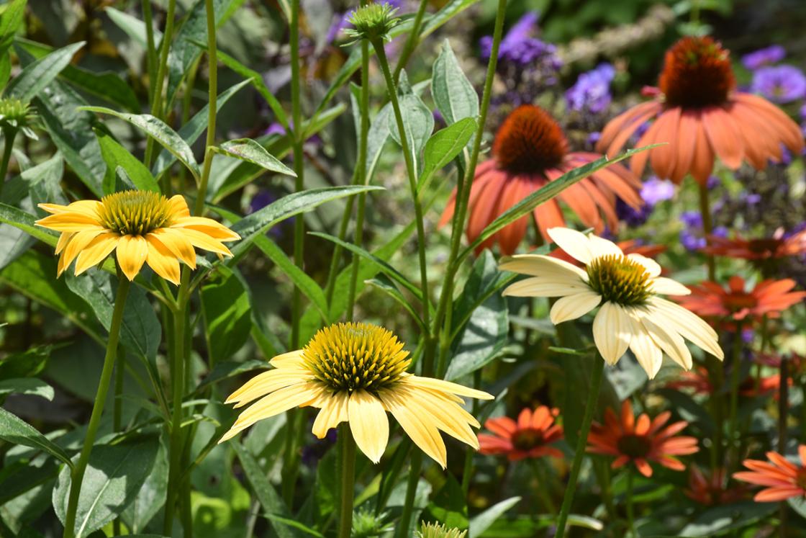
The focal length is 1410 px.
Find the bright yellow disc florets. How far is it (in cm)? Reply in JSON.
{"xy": [355, 356], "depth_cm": 44.8}
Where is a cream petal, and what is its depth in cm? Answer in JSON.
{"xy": [541, 266], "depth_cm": 52.2}
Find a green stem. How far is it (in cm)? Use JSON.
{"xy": [411, 175], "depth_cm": 51.5}
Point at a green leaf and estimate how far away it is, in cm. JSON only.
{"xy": [548, 195], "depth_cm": 50.1}
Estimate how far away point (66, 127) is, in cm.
56.3
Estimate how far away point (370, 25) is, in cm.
47.1
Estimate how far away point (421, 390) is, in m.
0.452
